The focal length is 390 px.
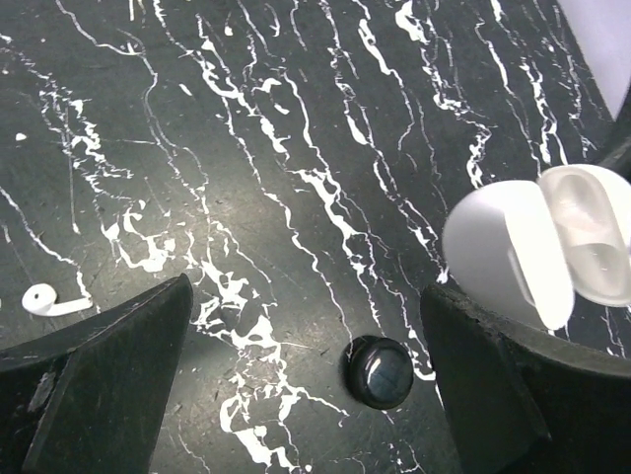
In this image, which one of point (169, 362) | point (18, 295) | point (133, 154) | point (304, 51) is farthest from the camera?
point (304, 51)

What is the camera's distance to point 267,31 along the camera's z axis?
29.5 centimetres

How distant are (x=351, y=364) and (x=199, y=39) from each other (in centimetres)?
25.5

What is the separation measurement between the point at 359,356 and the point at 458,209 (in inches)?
6.93

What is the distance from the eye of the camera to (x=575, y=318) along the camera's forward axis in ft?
1.25

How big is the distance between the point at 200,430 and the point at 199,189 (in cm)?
15.2

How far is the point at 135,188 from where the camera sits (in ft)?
0.79

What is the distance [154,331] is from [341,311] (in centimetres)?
18.4

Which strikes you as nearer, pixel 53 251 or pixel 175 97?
pixel 53 251

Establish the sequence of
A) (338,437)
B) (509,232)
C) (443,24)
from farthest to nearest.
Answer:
(443,24) > (338,437) > (509,232)

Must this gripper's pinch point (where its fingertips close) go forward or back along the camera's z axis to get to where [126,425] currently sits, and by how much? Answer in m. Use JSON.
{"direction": "back", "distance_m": 0.051}

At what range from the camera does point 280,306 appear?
0.27 m

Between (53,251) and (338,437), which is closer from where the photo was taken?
(53,251)

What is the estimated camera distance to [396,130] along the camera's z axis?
0.33 meters

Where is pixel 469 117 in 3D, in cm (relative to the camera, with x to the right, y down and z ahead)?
(15.3, -11.7, 36.5)

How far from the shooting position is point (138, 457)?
4.14 inches

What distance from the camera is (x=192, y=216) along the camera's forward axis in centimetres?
25.3

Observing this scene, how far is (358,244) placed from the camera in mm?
298

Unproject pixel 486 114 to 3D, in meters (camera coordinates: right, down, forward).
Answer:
(0.174, -0.123, 0.374)

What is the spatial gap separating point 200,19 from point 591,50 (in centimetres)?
46.4

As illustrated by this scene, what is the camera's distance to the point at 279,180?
0.28 m

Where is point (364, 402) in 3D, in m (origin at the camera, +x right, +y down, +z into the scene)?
(0.039, 0.113, 0.267)

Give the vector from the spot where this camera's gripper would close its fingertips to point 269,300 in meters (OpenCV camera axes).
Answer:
(-0.025, 0.022, 0.115)

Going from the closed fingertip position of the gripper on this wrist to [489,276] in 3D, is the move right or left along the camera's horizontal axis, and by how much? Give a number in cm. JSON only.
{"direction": "right", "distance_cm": 5.6}

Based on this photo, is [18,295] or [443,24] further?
[443,24]

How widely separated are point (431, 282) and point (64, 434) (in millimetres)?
286

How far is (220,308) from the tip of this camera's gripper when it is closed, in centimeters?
11.9
